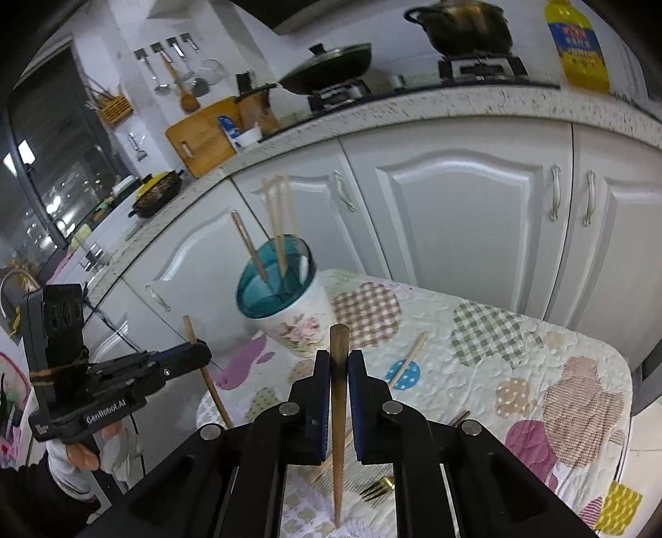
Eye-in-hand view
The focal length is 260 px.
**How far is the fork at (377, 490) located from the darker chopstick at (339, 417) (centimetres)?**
Approx. 16.1 cm.

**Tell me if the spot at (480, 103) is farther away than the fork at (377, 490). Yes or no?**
Yes.

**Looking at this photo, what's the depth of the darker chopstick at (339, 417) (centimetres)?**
Approx. 12.8 cm.

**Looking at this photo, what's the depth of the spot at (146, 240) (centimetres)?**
Approx. 54.4 cm.

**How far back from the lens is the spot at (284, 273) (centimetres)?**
Approx. 36.2 cm.

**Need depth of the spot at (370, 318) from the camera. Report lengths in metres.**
Approx. 0.374 m.

